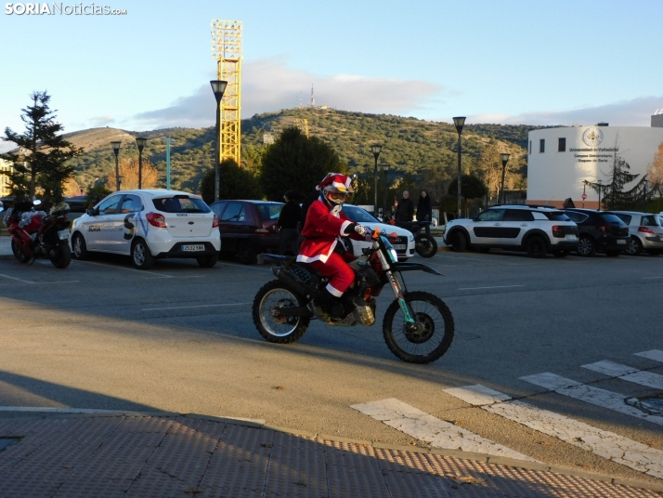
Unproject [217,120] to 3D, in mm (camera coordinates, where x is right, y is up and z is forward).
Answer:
(-3343, 3780, 24219)

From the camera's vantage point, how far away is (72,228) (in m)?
19.5

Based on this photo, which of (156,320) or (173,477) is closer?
(173,477)

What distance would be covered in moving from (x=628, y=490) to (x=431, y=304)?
3.46m

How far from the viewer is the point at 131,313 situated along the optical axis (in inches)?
437

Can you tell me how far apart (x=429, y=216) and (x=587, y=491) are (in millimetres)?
20697

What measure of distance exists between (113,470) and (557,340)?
6.49 m

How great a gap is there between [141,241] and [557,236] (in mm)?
13173

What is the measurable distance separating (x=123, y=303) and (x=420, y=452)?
7.78 m

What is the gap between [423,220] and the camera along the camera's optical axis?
24656 mm

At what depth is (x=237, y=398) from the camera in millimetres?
6590

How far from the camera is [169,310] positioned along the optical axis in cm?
1142

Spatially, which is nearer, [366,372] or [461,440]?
[461,440]

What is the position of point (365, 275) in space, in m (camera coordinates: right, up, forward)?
(0.34, -0.26, 8.20)

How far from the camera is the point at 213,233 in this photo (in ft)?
58.1

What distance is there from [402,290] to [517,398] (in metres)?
1.69

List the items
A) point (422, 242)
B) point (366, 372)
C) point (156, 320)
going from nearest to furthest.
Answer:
point (366, 372) < point (156, 320) < point (422, 242)

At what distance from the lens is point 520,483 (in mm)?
4770

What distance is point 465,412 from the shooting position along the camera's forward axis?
21.1 ft

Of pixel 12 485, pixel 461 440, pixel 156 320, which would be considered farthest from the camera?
pixel 156 320

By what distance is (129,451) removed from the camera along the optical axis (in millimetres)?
4871

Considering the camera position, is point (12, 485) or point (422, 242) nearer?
point (12, 485)

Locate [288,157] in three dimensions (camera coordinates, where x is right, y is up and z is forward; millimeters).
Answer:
(-2577, 5460, 49188)
